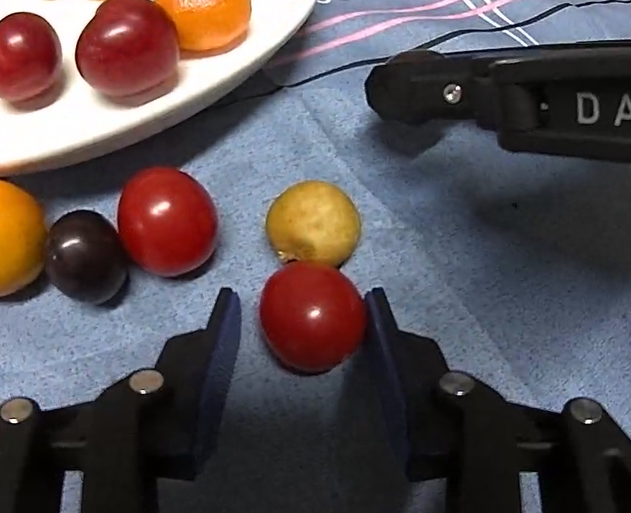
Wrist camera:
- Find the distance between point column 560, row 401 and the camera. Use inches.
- It's roughly 4.8 inches from the lens.
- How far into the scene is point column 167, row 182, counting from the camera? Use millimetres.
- Depth: 119 millimetres.
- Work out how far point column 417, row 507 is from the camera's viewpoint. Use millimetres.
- 106 millimetres.
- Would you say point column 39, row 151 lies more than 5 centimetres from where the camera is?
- Yep.
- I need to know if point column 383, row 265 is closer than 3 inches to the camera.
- Nope.
